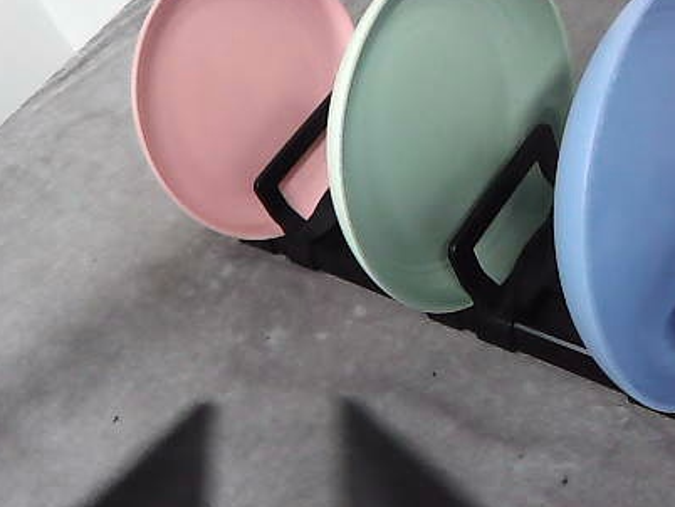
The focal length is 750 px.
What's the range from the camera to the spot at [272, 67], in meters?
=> 0.558 m.
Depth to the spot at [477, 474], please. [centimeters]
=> 41.2 cm.
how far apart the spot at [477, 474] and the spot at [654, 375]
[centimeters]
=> 10.5 cm.
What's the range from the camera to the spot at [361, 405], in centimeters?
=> 46.3 cm.
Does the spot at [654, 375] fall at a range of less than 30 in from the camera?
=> Yes.
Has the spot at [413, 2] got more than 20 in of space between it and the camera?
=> No.
